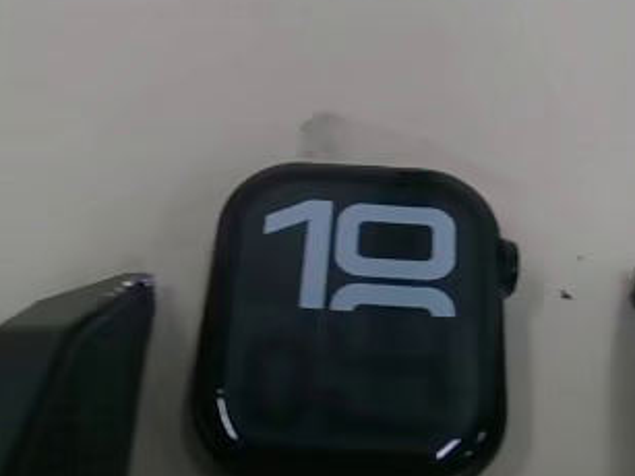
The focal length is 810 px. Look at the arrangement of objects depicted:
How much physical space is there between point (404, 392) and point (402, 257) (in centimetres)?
1.7

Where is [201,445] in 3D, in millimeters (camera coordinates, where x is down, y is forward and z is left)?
(25, 99, 14)

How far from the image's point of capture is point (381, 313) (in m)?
0.10

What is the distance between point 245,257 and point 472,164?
0.04 m

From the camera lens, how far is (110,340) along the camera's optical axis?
0.298 ft

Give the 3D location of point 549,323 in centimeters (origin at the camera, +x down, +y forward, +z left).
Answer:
(1.1, 10.5, -3.0)

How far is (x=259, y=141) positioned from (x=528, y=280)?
0.04m

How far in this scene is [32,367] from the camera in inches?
2.90

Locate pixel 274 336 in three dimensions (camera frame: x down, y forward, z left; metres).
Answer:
(0.012, 0.097, 0.005)

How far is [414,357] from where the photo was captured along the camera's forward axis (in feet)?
0.31

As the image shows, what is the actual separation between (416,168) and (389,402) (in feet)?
0.11

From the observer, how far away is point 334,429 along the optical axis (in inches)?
3.63

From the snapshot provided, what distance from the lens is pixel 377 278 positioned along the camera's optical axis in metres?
0.10

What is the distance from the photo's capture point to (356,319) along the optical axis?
0.10m

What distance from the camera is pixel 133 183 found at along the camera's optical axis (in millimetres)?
116

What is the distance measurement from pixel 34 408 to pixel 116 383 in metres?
0.03

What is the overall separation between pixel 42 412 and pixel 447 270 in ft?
0.17

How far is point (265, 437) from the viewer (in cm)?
9.2
